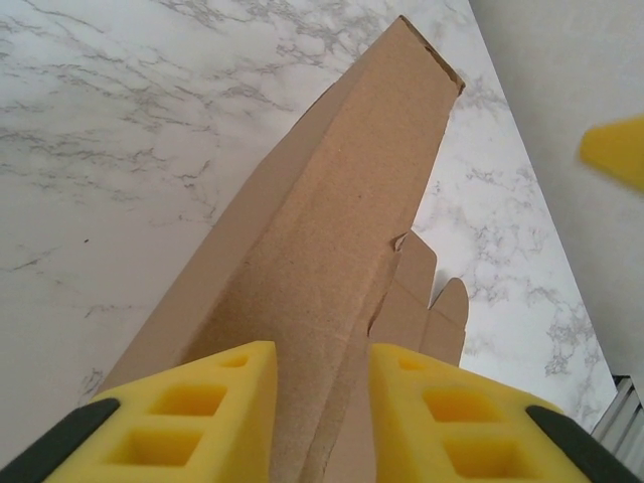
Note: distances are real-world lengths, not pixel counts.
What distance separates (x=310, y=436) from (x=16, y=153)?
22.5 cm

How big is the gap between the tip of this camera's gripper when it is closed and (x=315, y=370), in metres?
0.018

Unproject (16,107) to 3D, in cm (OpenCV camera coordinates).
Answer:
(-17.4, -7.6, 22.3)

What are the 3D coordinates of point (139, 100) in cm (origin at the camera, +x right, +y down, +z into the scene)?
(-12.4, -9.6, 26.8)

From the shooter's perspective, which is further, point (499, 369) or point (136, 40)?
point (499, 369)

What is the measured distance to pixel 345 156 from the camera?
13.9 centimetres

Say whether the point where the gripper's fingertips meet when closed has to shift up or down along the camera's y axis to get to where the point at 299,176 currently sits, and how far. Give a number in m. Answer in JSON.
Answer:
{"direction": "up", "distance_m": 0.050}

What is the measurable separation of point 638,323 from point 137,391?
2.450 ft

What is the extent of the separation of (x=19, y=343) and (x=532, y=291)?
21.06 inches

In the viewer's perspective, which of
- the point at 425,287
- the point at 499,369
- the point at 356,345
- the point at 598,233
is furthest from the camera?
the point at 598,233

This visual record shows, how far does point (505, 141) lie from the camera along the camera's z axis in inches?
23.15

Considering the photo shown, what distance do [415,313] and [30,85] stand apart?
0.333 m

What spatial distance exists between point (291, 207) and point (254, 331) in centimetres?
3.9

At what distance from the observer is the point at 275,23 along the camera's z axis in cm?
36.6

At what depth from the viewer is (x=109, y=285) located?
8.92 inches

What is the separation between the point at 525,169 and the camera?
1.984 feet

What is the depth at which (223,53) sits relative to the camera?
0.321 meters

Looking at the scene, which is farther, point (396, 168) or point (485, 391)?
point (396, 168)

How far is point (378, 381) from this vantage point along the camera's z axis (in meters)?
0.080

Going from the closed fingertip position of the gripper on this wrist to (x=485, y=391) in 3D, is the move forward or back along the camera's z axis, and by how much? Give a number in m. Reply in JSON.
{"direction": "back", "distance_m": 0.028}

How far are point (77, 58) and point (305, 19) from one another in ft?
0.742

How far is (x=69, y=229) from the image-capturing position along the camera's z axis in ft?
0.730

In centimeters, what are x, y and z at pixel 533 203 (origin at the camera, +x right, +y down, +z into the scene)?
(31.9, -5.4, 58.7)

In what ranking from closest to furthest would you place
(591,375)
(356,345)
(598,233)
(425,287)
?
1. (356,345)
2. (425,287)
3. (591,375)
4. (598,233)

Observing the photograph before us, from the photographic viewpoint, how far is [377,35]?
463mm

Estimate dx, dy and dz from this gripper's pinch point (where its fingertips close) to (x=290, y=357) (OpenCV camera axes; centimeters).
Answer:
(-0.9, 0.3, 1.3)

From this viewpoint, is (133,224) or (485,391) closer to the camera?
(485,391)
